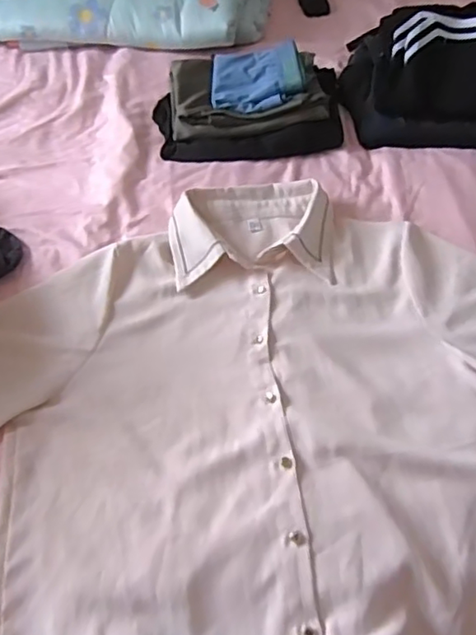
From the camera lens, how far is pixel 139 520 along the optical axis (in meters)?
0.59

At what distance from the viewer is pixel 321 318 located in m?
0.72

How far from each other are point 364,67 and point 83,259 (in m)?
0.54

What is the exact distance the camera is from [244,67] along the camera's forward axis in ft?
3.02

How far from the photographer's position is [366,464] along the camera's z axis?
0.61 meters

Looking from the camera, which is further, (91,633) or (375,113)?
(375,113)

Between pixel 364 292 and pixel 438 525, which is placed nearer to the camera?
pixel 438 525

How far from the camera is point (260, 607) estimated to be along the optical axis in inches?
21.67

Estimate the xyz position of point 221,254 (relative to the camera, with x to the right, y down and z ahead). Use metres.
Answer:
(-0.020, -0.080, 0.738)

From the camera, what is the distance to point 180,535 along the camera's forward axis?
0.57 meters

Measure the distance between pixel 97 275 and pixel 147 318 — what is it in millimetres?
93

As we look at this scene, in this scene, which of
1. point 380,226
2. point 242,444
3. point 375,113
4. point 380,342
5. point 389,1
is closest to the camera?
point 242,444

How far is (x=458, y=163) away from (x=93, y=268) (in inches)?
21.15

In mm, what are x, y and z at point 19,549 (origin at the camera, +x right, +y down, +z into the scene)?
(-207, 217, 583)

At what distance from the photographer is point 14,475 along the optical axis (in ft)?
2.03

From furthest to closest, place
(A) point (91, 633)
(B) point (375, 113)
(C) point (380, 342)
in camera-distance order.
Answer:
(B) point (375, 113) > (C) point (380, 342) > (A) point (91, 633)

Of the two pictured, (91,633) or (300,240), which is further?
(300,240)

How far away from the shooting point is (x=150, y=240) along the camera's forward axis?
30.30 inches

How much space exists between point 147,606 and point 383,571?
0.21m

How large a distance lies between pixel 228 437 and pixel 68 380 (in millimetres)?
190

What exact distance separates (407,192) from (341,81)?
24.2 centimetres

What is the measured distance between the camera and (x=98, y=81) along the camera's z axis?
1007 mm

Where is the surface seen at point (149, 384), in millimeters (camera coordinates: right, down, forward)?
(-98, 71, 667)
